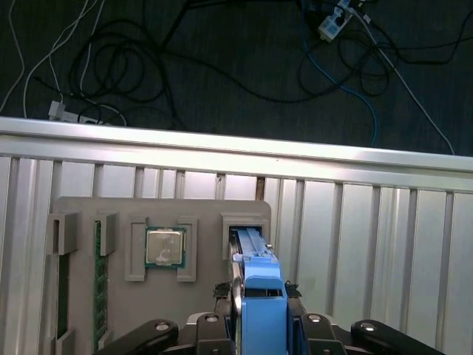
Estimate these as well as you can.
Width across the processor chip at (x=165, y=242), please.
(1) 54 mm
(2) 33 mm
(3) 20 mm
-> (2)
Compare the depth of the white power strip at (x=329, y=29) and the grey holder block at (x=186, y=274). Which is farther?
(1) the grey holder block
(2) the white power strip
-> (2)
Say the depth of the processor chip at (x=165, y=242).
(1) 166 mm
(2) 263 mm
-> (2)
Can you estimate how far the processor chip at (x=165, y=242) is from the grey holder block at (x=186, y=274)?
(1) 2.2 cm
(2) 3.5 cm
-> (2)
